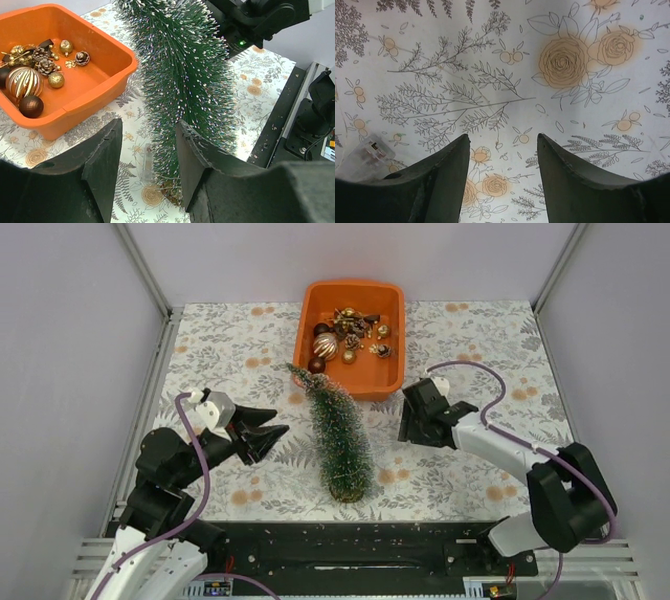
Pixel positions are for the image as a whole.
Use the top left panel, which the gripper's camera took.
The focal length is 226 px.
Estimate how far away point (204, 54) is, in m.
0.175
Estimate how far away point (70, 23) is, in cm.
62.3
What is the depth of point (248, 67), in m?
0.697
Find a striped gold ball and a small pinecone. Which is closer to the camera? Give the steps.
Striped gold ball: pixel (23, 81), depth ~ 48.1 cm
Small pinecone: pixel (83, 57), depth ~ 60.4 cm
Compare the depths: 48.1 < 60.4
Closer: striped gold ball
